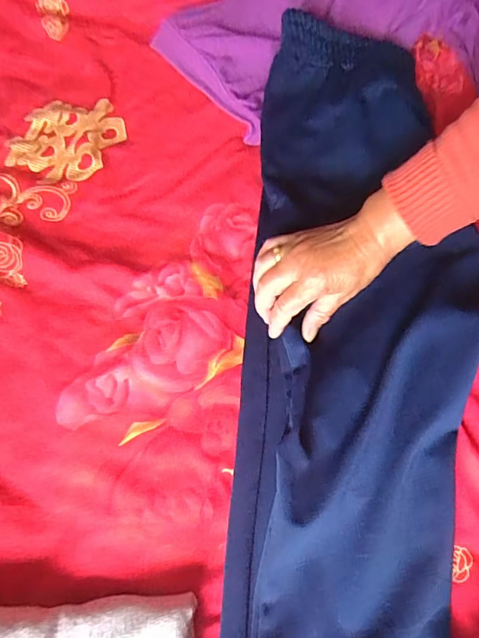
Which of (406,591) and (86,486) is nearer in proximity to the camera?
(406,591)

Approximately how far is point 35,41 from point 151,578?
628 millimetres

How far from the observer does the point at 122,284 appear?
1.554 ft

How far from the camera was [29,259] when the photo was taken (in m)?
0.499

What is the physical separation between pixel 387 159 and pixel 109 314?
1.184ft

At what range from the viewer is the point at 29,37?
0.608m

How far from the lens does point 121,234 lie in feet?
1.667

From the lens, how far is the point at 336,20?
566mm

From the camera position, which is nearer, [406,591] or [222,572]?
[406,591]

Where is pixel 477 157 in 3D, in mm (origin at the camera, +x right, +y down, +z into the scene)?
(185, -120, 310)

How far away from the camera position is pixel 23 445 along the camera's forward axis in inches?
16.86

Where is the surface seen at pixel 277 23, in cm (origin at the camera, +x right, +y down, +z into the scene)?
(5.8, -35.4, 55.4)

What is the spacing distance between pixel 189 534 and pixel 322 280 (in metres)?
0.251

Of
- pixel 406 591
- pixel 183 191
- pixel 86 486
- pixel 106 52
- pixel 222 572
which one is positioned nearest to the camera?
pixel 406 591

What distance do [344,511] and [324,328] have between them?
17.0 centimetres

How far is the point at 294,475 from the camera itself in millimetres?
355

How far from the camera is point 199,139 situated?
55.3 centimetres

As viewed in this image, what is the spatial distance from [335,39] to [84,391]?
484mm

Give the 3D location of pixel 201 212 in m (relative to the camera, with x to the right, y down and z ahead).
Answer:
(-0.032, -0.114, 0.508)

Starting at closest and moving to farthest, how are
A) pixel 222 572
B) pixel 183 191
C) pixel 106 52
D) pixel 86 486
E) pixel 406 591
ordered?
1. pixel 406 591
2. pixel 222 572
3. pixel 86 486
4. pixel 183 191
5. pixel 106 52

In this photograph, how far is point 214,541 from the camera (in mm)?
371

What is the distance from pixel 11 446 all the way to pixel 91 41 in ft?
1.599

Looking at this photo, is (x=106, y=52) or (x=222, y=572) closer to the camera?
(x=222, y=572)
